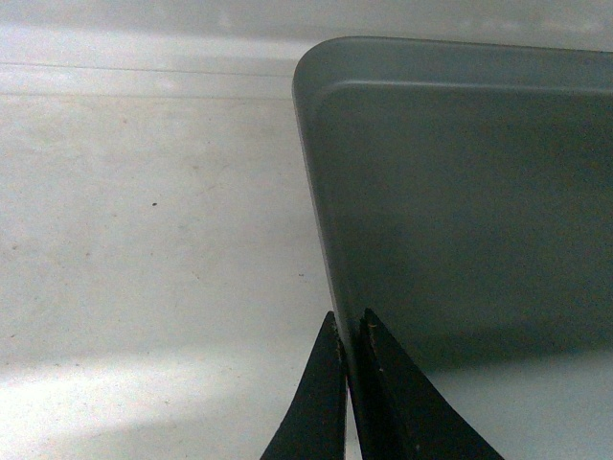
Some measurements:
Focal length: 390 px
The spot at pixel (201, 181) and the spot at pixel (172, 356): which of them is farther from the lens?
The spot at pixel (201, 181)
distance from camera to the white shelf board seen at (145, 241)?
221 millimeters
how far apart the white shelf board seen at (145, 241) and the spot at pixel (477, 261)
178 millimeters
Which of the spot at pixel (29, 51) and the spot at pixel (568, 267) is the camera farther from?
The spot at pixel (29, 51)
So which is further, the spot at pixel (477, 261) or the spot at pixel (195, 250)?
The spot at pixel (195, 250)
